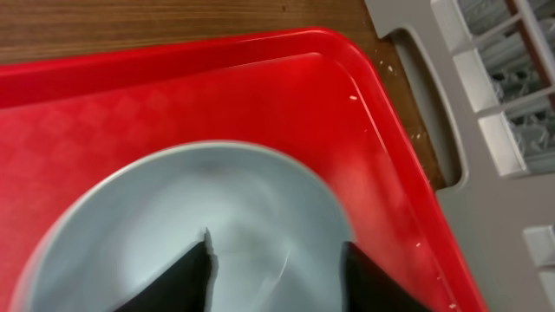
how far away is pixel (289,232) from the camera in this shot
=> about 17.5cm
How far off is pixel (414,21) from whoever took this picture?
=> about 24.1cm
Between pixel (131,99) and pixel (492,105), what's the distance?
=> about 25.1cm
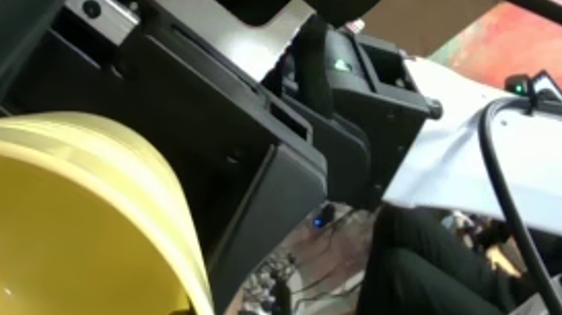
how far away is pixel (89,56) from the camera in this shot
=> about 17.8cm
How far off is pixel (283,21) from whoever took this picture?
=> about 18.0cm
Between pixel (283,21) and pixel (103,114), what's the distance?
=> about 5.6cm
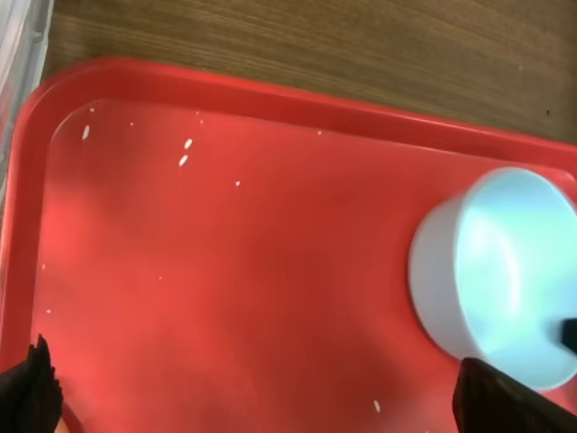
how far away is pixel (250,19) from the camera in this shot
=> about 26.6cm
How far off is pixel (144,409) from whoever took this picture?
=> about 20.8cm
Between pixel (471,164) and pixel (83,55), what's the distance?
=> about 25.1cm
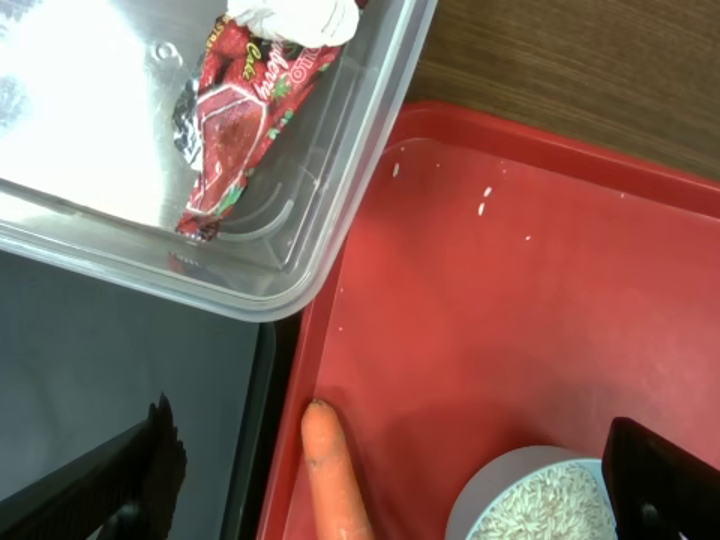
how far away is pixel (345,57) from the camera in this shot
=> about 23.9cm
How far off is pixel (222,135) from whoever took this picture?
=> about 22.3cm
Between pixel (167,78) and pixel (216,165), what's the distance?
=> about 5.0cm
